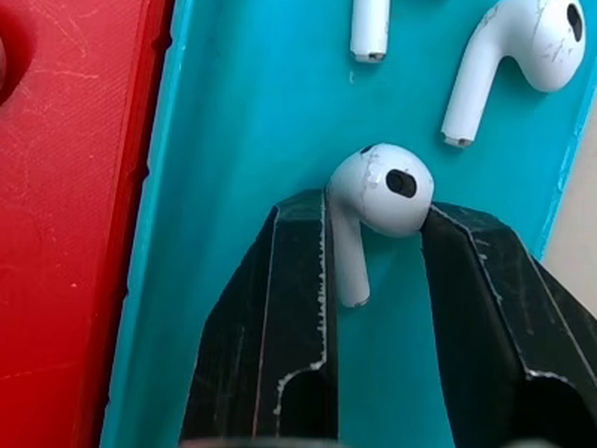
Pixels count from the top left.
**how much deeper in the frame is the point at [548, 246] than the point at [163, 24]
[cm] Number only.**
3.0

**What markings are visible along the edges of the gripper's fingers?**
The edges of the fingers bear pale scuffs and signs of wear.

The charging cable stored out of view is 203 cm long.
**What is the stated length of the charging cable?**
203 cm

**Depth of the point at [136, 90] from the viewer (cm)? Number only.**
8.6

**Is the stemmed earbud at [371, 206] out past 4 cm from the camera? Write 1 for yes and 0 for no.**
1

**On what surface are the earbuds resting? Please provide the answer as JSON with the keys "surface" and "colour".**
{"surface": "tray", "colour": "teal"}

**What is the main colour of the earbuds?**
White

